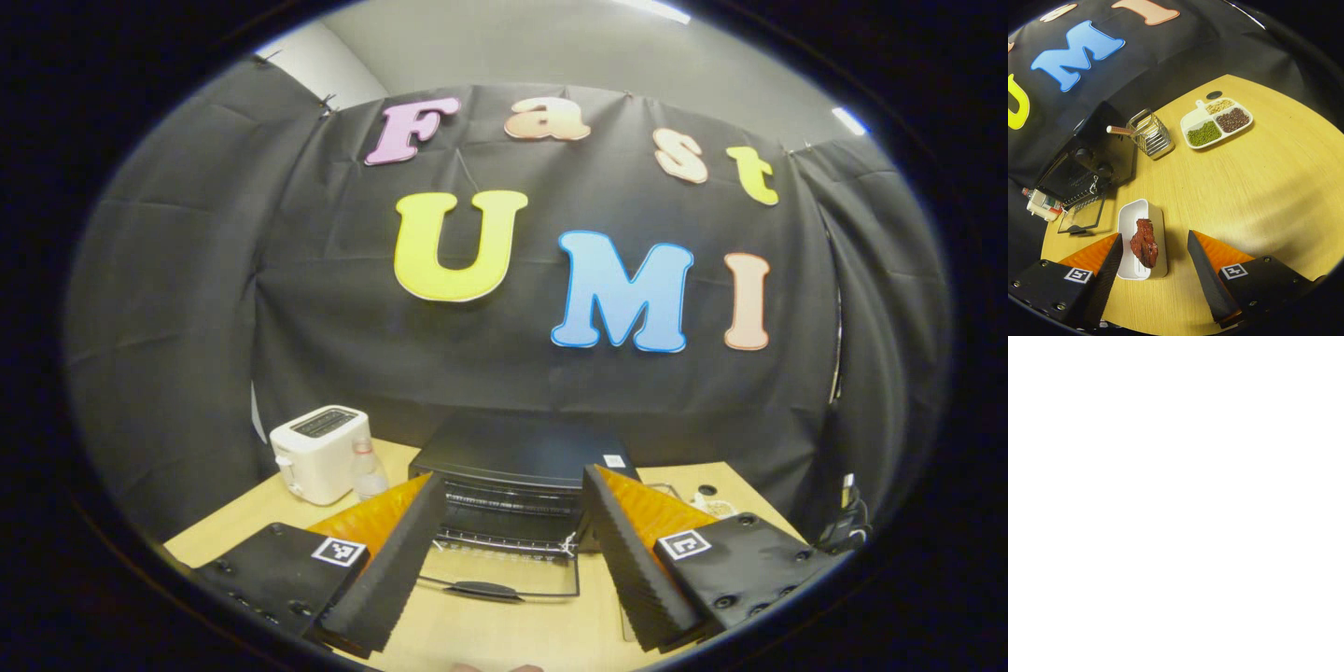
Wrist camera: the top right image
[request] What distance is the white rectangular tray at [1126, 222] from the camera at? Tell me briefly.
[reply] It's roughly 24.9 cm from the lens.
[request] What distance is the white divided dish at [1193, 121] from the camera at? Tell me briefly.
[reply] It's roughly 34.9 cm from the lens.
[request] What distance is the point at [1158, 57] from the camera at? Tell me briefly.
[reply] It's roughly 40.2 cm from the lens.
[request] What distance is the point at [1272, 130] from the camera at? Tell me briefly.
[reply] It's roughly 23.8 cm from the lens.
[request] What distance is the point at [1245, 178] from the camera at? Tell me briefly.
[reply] It's roughly 22.1 cm from the lens.
